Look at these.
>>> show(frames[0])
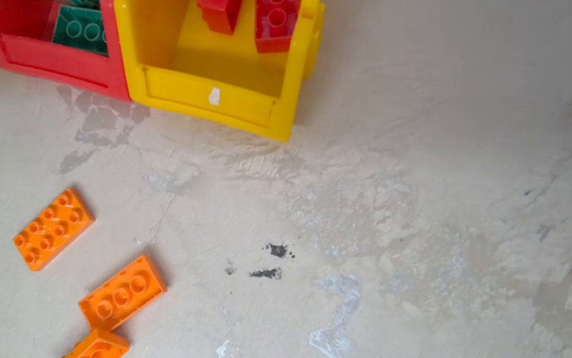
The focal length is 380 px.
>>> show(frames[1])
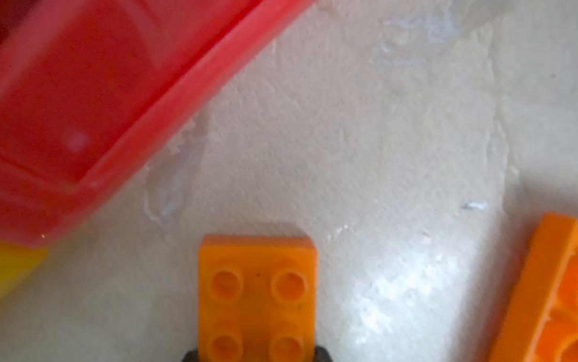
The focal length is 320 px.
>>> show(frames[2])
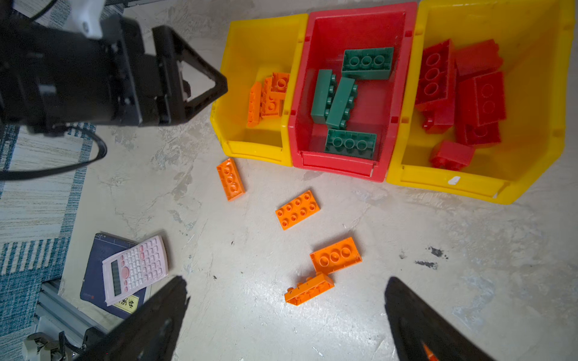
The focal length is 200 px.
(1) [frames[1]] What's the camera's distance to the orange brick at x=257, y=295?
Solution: 3.3 inches.
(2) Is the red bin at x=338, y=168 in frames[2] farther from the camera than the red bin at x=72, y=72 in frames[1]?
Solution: Yes.
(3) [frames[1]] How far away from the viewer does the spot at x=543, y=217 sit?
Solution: 3.6 inches.
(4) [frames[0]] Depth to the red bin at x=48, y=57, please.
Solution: 10.7 inches.
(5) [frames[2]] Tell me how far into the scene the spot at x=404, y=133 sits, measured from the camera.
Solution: 8.0 inches.
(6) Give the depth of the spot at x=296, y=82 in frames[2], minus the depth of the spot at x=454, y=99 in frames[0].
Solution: -1.7 inches.
